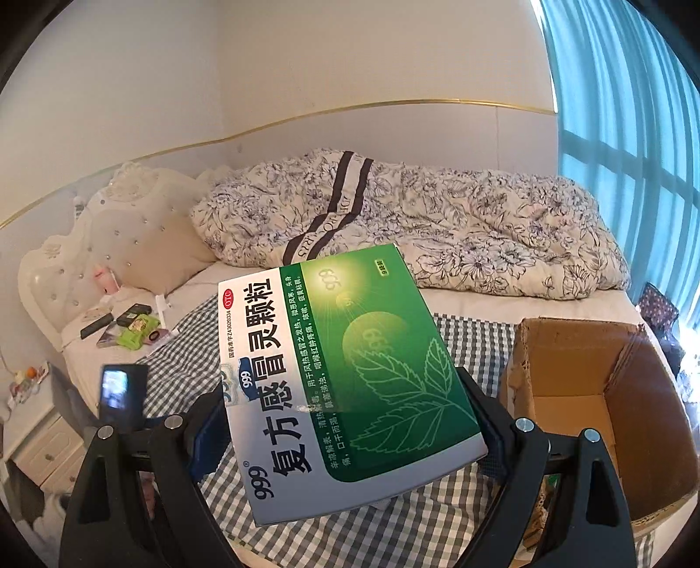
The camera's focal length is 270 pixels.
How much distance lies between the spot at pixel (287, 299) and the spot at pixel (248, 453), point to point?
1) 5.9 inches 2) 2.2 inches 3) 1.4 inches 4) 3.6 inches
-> 2
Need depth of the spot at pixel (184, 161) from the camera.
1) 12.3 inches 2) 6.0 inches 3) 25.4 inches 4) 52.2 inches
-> 4
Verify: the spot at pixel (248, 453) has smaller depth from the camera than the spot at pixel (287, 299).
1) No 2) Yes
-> 2
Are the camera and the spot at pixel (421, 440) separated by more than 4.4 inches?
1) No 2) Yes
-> 1
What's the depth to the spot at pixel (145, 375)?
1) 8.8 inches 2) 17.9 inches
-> 1
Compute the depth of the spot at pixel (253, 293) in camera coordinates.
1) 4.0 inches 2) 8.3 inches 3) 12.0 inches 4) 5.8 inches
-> 1
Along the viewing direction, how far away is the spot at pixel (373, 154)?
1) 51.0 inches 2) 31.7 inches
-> 1
